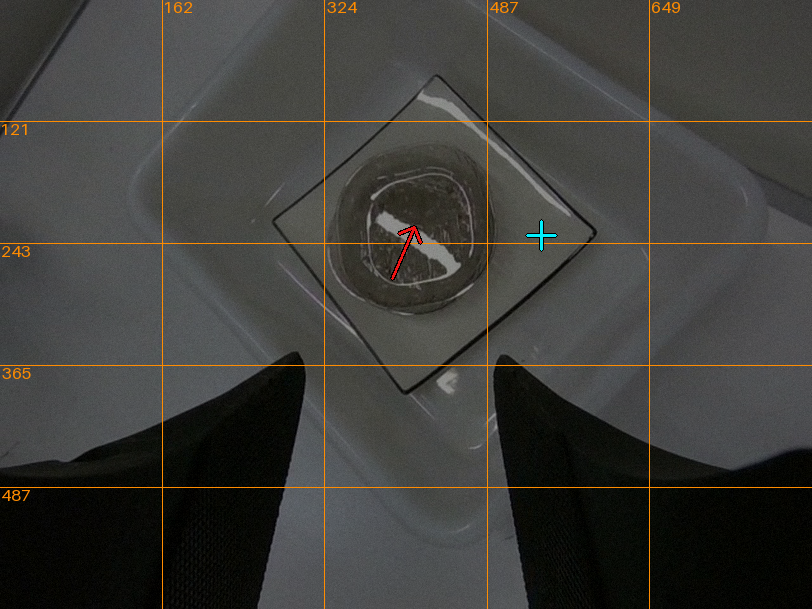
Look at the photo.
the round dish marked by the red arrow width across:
0.15 m
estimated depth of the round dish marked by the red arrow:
0.45 m
